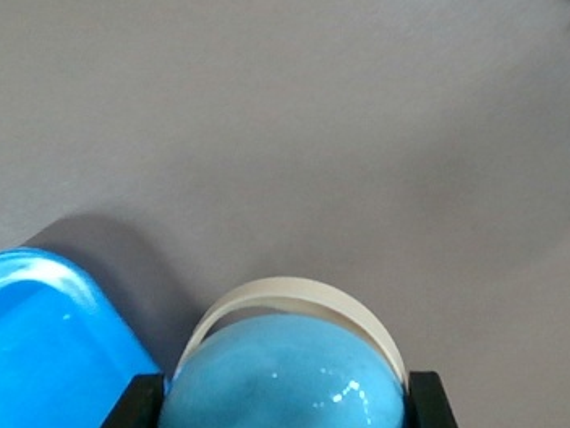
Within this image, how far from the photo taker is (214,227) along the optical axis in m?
0.282

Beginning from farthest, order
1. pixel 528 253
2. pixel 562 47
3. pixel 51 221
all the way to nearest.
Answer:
pixel 51 221 > pixel 528 253 > pixel 562 47

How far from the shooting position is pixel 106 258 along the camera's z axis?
293 mm

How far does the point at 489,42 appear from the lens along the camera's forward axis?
0.813ft

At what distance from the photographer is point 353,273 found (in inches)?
10.96

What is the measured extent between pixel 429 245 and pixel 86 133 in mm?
159

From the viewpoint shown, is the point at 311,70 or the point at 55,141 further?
the point at 55,141

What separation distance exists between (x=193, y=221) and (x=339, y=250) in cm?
6.6

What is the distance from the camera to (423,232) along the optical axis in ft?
0.885

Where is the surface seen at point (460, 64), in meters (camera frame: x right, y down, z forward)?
(0.073, -0.062, 0.252)

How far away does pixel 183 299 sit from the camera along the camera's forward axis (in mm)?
292

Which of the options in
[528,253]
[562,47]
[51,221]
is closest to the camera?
[562,47]

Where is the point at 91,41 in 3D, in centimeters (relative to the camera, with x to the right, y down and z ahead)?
(-8.3, -7.5, 27.1)

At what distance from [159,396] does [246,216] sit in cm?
13.3

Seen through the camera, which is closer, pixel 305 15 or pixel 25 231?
pixel 305 15

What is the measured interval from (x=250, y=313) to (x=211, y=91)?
134 millimetres

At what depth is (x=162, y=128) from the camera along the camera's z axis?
0.903 feet

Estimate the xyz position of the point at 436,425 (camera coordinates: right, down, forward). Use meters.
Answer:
(0.031, 0.043, 0.129)

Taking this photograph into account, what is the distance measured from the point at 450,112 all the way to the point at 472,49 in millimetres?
27

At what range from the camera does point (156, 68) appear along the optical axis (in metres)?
0.270

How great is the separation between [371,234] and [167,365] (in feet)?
0.375

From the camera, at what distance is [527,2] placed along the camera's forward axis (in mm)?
242

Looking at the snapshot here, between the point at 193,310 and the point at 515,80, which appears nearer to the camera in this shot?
the point at 515,80
